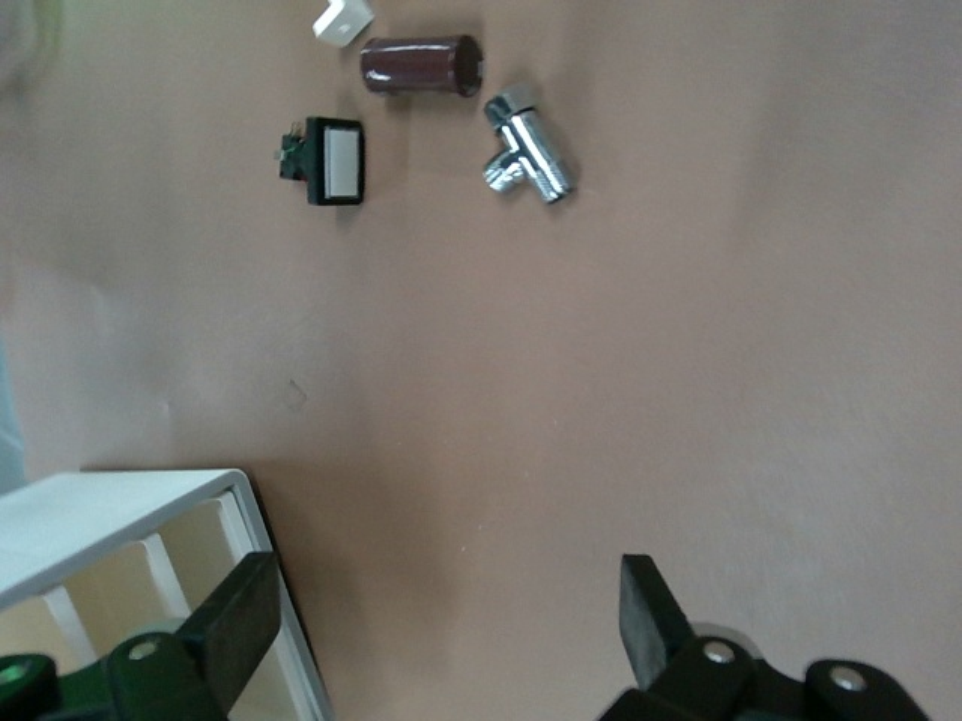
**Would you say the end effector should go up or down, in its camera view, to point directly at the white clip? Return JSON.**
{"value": "up"}

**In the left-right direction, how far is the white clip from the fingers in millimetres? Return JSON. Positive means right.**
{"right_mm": -74}

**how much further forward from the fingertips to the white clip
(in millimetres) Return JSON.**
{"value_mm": 175}

